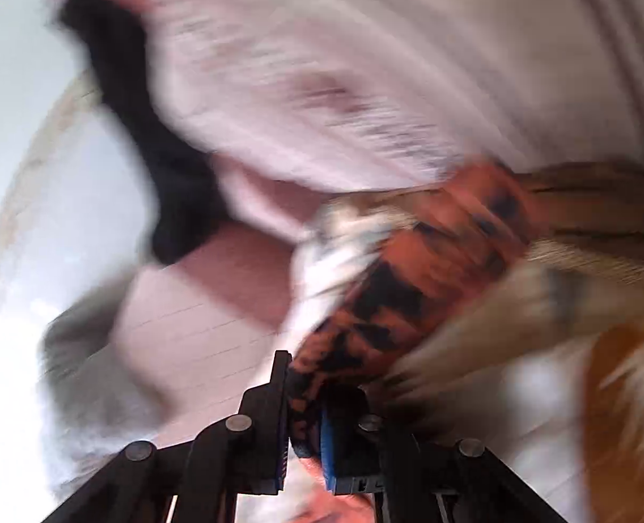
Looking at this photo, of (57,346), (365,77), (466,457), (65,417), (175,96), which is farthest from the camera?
(57,346)

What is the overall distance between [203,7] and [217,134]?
0.195 m

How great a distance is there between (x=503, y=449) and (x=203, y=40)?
283 millimetres

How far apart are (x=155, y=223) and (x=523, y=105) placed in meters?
0.424

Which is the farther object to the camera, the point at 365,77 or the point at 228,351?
the point at 228,351

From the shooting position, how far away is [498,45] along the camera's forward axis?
104 millimetres

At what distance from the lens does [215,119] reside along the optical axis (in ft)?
0.915

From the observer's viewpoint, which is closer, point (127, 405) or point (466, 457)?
point (466, 457)

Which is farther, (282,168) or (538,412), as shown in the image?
(282,168)

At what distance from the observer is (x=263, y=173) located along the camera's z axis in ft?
1.292

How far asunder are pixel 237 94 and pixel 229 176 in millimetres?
182

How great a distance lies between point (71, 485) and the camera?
0.278 meters

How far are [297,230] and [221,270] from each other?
11.5 centimetres

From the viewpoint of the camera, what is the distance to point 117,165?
1.863 feet

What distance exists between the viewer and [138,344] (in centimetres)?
38.6

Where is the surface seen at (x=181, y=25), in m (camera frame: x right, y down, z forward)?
(-0.085, -0.151, 0.152)

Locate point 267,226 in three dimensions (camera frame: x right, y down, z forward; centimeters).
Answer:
(-7.5, -4.8, 44.4)

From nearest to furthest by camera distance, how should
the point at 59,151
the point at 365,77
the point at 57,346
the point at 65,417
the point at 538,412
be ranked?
the point at 538,412
the point at 365,77
the point at 65,417
the point at 57,346
the point at 59,151

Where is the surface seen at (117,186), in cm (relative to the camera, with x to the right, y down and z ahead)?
(-42.6, -16.3, 57.3)

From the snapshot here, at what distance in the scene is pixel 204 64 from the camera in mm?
191

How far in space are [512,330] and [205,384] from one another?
0.367 meters

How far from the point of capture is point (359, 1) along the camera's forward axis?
108 millimetres

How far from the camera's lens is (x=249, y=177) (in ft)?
1.295
